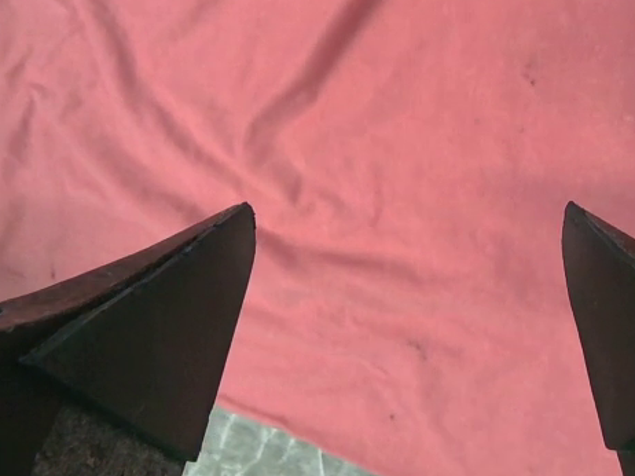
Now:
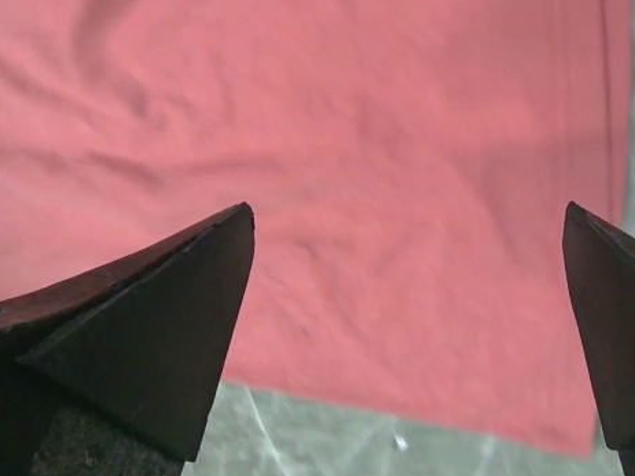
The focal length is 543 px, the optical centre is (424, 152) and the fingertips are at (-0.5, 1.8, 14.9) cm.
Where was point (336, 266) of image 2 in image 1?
[440, 370]
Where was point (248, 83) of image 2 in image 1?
[400, 200]
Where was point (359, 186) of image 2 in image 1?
[482, 311]
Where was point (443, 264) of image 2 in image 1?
[539, 391]
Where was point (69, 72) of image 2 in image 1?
[237, 150]
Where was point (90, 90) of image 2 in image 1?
[251, 169]
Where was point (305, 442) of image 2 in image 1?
out of view
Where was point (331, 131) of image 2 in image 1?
[470, 261]
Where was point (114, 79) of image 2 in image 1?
[276, 164]
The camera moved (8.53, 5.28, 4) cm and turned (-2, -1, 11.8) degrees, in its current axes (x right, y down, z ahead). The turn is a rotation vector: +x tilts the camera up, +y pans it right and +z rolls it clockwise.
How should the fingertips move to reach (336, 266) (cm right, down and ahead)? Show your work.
Same point in image 1: (440, 370)
Lens distortion: small
Without the rotation = (440, 370) rotated by (2, 1, -11.8) degrees = (491, 340)
Disparity in x = 491 - 336 = 155 px
Pixels from centre = 491 - 424 = 67 px
Depth = (focal length * move right - pixels from centre * move ahead) / disparity = (543 * 8.53 - 67 * 4) / 155 = (4631.79 - 268) / 155 = 4363.79 / 155 = 28.2 cm
Right of the camera = (x - centre x) * depth / focal length = (336 - 424) * 28.2 / 543 = -4.6 cm
Down from the camera = (y - centre y) * depth / focal length = (266 - 152) * 28.2 / 543 = 5.9 cm
From the fingertips = (right, down, depth) - fingertips = (-4.6, 5.9, 28.2) - (-0.5, 1.8, 14.9) = (-4.1, 4.1, 13.3) cm
Between the fingers? no
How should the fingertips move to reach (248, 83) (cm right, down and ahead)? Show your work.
Same point in image 1: (400, 200)
Lens distortion: small
Without the rotation = (400, 200) rotated by (2, 1, -11.8) degrees = (418, 184)
Disparity in x = 418 - 248 = 170 px
Pixels from centre = 418 - 424 = -6 px
Depth = (focal length * move right - pixels from centre * move ahead) / disparity = (543 * 8.53 - (-6) * 4) / 170 = (4631.79 - (-24)) / 170 = 4655.79 / 170 = 27.4 cm
Right of the camera = (x - centre x) * depth / focal length = (248 - 424) * 27.4 / 543 = -8.9 cm
Down from the camera = (y - centre y) * depth / focal length = (83 - 152) * 27.4 / 543 = -3.5 cm
From the fingertips = (right, down, depth) - fingertips = (-8.9, -3.5, 27.4) - (-0.5, 1.8, 14.9) = (-8.4, -5.3, 12.5) cm
Between the fingers? no
